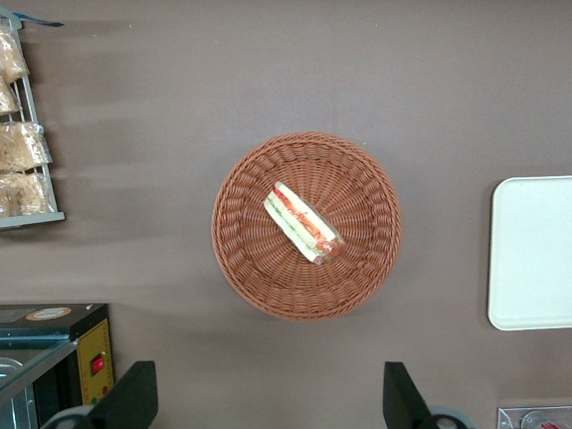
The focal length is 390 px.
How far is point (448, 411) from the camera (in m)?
0.668
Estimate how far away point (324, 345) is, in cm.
66.4
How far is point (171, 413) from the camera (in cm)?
67.6
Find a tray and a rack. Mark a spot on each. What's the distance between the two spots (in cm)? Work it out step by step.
Tray: at (554, 224), depth ≈ 64.0 cm
Rack: at (15, 221), depth ≈ 52.6 cm
Gap across the image ≈ 81.5 cm
Depth gap = 64.0 - 52.6 = 11.4 cm
Distance = √(gap across the image² + depth gap²) = √(81.5² + 11.4²) = 82.3 cm
